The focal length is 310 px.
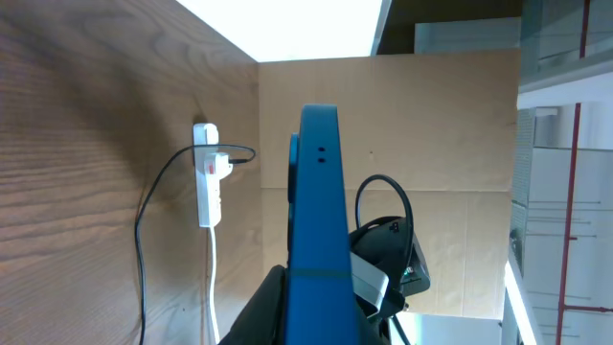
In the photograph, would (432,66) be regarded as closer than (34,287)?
No

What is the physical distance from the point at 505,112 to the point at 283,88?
0.652 metres

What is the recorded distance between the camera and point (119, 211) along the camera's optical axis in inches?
15.91

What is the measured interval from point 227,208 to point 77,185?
425 millimetres

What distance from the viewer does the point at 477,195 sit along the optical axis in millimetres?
914

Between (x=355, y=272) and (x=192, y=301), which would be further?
(x=192, y=301)

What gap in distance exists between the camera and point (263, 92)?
0.995 metres

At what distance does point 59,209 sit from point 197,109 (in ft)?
1.116

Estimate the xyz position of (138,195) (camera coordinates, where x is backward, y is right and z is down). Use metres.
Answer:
(-0.443, -0.244, 0.031)

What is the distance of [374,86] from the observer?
0.926 meters

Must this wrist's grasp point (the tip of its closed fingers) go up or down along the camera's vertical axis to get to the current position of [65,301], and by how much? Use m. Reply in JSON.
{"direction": "down", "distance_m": 0.103}

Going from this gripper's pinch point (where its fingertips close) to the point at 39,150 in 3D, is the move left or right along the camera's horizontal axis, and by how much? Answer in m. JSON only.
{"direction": "left", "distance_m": 0.260}

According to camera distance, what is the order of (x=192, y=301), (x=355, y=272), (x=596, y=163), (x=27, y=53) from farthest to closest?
(x=596, y=163) → (x=192, y=301) → (x=27, y=53) → (x=355, y=272)

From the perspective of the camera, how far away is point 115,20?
1.295ft

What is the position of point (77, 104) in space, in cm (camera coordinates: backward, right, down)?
(-33.9, -25.6, -7.5)

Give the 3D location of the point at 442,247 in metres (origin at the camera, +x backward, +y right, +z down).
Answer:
(-0.949, 0.410, 0.229)

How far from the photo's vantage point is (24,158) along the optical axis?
28.5 cm

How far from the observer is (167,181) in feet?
1.681

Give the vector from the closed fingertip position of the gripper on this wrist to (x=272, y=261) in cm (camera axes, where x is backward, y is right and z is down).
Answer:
(-96.1, -12.3, 26.5)

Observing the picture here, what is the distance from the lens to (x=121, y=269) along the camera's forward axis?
1.341 feet

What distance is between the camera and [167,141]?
1.680ft

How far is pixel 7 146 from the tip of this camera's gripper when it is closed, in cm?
32.2

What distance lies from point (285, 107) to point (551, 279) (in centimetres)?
301.4

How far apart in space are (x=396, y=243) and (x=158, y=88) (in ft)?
1.405

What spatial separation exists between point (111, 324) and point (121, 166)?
7.96 inches

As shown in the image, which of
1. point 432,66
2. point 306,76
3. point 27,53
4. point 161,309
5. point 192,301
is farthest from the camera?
point 306,76

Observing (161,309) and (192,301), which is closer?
(161,309)
